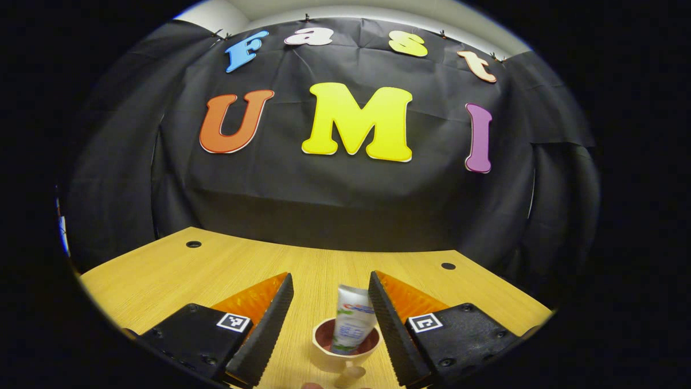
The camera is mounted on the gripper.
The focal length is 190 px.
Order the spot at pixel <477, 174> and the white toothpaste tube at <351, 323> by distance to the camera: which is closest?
the white toothpaste tube at <351, 323>
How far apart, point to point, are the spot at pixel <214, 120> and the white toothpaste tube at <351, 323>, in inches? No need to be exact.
30 in
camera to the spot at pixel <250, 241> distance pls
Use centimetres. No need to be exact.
52 cm
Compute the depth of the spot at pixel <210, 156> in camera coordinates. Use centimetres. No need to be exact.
51 cm
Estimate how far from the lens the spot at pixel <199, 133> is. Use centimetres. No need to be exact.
50 cm
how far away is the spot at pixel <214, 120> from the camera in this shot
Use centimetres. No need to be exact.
50 cm
